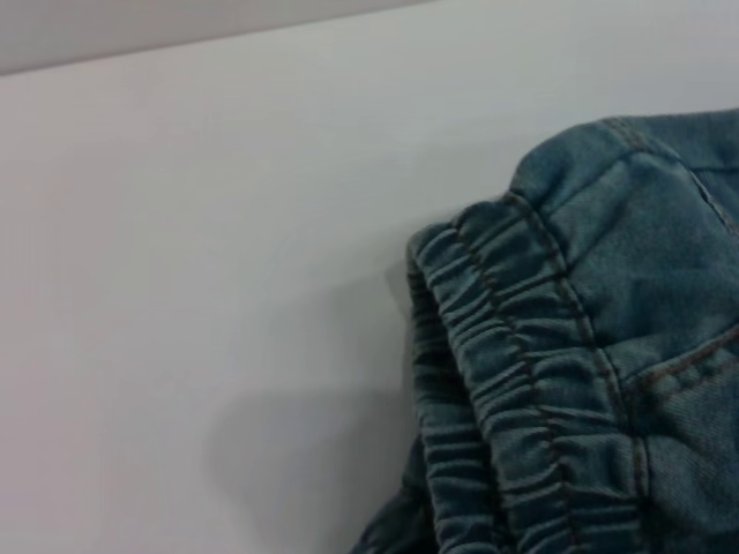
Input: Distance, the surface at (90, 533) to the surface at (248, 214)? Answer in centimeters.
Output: 14.4 cm
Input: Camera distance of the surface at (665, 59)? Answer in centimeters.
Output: 37.9 cm
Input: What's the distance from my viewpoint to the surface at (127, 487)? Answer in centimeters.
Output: 24.4 cm
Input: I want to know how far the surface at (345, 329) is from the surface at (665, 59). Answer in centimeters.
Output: 23.9 cm
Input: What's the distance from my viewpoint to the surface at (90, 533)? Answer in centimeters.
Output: 23.5 cm
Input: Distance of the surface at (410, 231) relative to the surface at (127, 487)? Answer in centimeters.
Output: 15.3 cm
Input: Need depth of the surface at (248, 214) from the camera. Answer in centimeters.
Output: 31.4 cm
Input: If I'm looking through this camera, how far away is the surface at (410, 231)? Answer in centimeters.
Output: 31.0 cm
